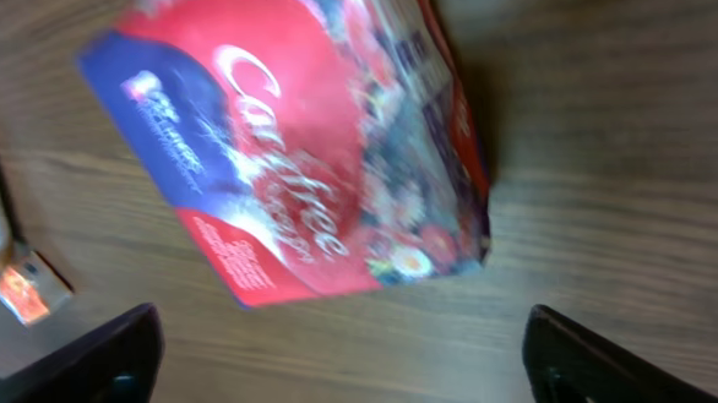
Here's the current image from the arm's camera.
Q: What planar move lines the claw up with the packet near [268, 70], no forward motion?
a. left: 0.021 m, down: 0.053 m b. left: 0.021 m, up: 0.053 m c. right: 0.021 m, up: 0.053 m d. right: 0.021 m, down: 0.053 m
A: b
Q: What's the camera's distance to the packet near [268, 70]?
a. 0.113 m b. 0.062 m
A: a
